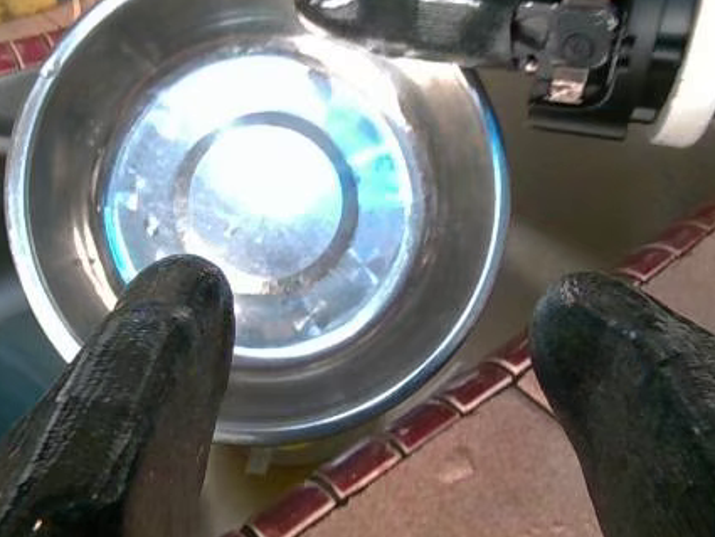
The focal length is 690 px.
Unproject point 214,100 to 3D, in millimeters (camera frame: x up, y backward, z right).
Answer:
(58, -226, -49)

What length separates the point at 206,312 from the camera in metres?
0.089

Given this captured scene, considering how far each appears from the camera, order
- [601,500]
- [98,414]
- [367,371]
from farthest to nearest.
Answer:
[367,371], [601,500], [98,414]

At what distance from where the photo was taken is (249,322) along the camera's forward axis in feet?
0.736

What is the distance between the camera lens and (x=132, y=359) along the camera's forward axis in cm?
7.0

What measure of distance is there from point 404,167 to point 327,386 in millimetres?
78

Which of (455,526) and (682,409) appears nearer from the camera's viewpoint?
(682,409)

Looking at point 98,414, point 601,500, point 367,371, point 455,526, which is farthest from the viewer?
point 367,371

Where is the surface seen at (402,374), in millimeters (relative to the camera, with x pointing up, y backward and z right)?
(-32, -205, 13)

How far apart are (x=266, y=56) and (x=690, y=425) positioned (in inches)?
7.48

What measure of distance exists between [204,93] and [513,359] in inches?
5.24

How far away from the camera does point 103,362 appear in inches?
2.73

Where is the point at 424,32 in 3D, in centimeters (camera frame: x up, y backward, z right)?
(6.5, -18.3, 1.8)

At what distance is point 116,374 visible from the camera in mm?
68

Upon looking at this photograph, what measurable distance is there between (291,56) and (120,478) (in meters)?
0.188

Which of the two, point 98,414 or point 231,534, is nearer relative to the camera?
point 98,414

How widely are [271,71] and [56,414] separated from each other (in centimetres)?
18.0

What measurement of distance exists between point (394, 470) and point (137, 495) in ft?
0.359

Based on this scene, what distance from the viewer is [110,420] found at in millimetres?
63

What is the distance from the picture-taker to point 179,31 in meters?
0.220

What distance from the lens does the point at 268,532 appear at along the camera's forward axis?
0.500 feet

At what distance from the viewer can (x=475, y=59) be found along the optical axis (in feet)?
0.604

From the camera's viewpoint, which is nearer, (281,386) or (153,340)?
(153,340)
